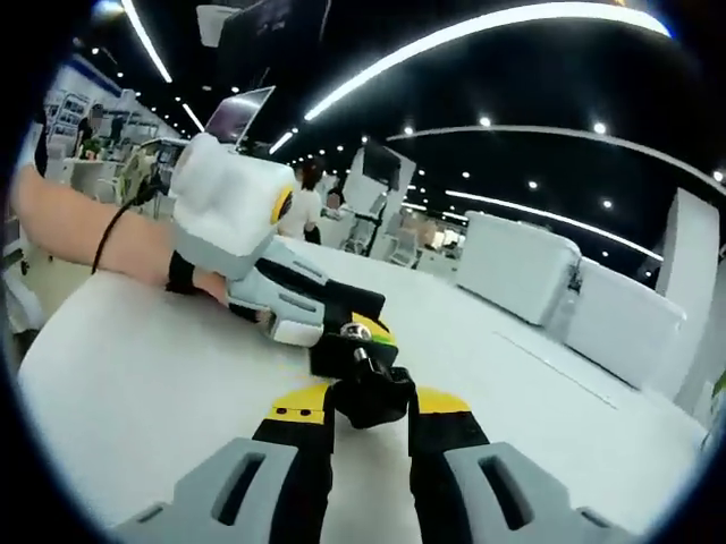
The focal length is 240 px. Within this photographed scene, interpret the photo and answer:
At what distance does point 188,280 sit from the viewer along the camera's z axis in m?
0.131

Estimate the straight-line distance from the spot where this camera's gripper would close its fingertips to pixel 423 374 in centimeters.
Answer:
7.5

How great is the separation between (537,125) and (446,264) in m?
2.310

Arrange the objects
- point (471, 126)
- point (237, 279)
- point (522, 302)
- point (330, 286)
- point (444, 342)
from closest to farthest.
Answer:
point (237, 279), point (330, 286), point (444, 342), point (522, 302), point (471, 126)

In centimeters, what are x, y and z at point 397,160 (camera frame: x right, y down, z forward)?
(23.6, -111.8, 216.6)

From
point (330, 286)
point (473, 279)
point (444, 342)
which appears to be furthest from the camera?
point (473, 279)

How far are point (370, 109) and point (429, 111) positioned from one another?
1091mm

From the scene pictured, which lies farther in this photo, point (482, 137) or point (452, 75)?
point (482, 137)

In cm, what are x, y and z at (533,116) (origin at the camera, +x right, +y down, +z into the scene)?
(200.3, -197.7, 199.9)

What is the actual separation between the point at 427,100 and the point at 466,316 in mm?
3560

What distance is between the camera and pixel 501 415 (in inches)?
6.00

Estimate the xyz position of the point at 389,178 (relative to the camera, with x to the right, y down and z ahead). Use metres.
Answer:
(0.153, -0.911, 2.159)

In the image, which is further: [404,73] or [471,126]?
[471,126]

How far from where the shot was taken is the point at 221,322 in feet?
0.496

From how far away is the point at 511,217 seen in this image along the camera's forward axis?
4.533m

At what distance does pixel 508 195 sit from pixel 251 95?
201.74 inches

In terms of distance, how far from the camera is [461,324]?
1.228 feet

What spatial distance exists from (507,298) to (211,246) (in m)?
0.773

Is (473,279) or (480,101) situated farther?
(480,101)

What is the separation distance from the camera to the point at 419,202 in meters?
4.973

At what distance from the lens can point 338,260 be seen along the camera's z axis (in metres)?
0.530

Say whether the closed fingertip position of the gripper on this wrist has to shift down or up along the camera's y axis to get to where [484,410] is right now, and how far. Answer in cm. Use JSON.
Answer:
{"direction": "down", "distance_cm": 5.5}

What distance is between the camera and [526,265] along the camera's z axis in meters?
0.620

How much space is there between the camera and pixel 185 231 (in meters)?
0.104

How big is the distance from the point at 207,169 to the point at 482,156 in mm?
4724

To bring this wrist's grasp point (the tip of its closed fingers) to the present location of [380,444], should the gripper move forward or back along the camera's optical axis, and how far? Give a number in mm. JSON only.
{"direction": "back", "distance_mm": 25}

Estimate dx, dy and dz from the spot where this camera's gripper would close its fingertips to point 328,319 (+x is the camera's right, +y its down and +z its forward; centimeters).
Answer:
(-4.2, -2.5, 3.2)
